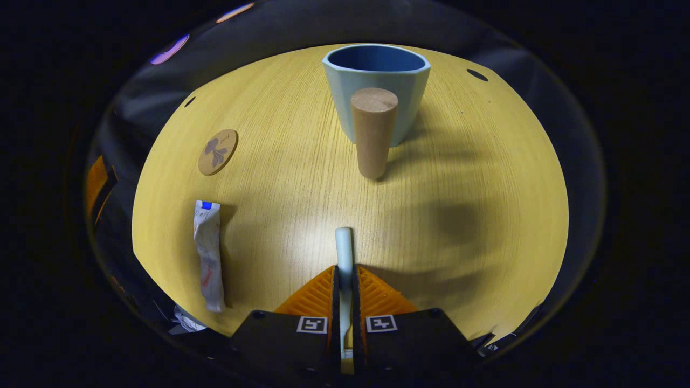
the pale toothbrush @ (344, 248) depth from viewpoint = 13.6 centimeters
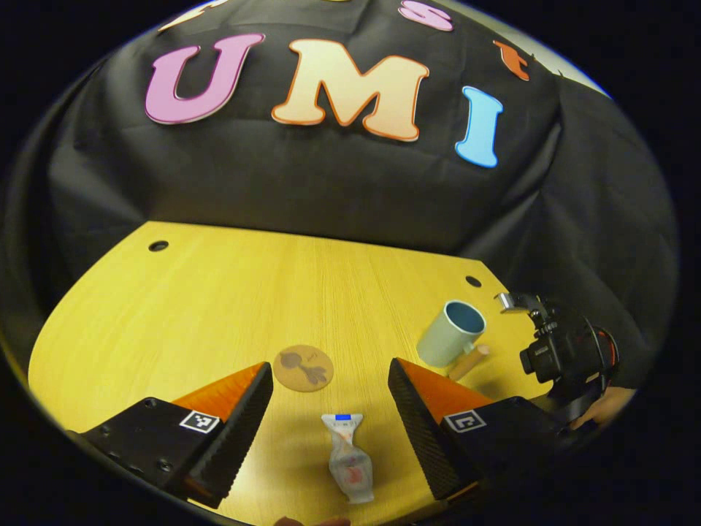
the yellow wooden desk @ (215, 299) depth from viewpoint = 33.7 centimeters
